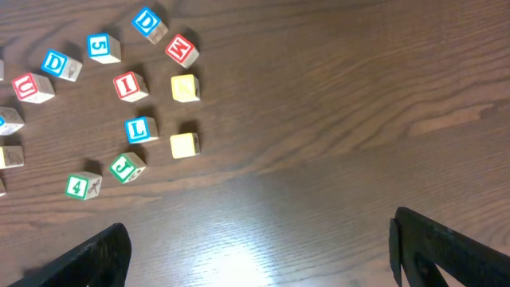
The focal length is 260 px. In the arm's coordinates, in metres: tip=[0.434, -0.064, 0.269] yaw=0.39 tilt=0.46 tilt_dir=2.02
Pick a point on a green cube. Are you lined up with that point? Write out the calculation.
Green cube: at (128, 166)
Spot straight below the gripper: (259, 172)
Error right in the image ≈ -0.177 m
Error up in the image ≈ 0.010 m
Image right, in the arm's axes = (cos(yaw), sin(yaw)) = (cos(0.39), sin(0.39)) = (0.925, 0.380)
Image up, in the arm's axes = (-sin(yaw), cos(yaw)) = (-0.380, 0.925)
Move = error right · image right + error up · image up = -0.177 · (0.925, 0.380) + 0.010 · (-0.380, 0.925) = (-0.168, -0.058) m
Goal = tip + move = (0.434, -0.064) + (-0.168, -0.058) = (0.266, -0.122) m
Distance to move = √((-0.168)² + (-0.058)²) = 0.178 m
Lined up (within 0.02 m)? 0.178 ≥ 0.02, so no
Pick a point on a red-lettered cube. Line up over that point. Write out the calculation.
Red-lettered cube: at (33, 87)
Spot straight below the gripper: (259, 172)
Error right in the image ≈ -0.313 m
Error up in the image ≈ 0.118 m
Image right, in the arm's axes = (cos(yaw), sin(yaw)) = (cos(0.39), sin(0.39)) = (0.925, 0.380)
Image up, in the arm's axes = (-sin(yaw), cos(yaw)) = (-0.380, 0.925)
Move = error right · image right + error up · image up = -0.313 · (0.925, 0.380) + 0.118 · (-0.380, 0.925) = (-0.334, -0.010) m
Goal = tip + move = (0.434, -0.064) + (-0.334, -0.010) = (0.100, -0.074) m
Distance to move = √((-0.334)² + (-0.010)²) = 0.334 m
Lined up already (within 0.02 m)? 0.334 ≥ 0.02, so no
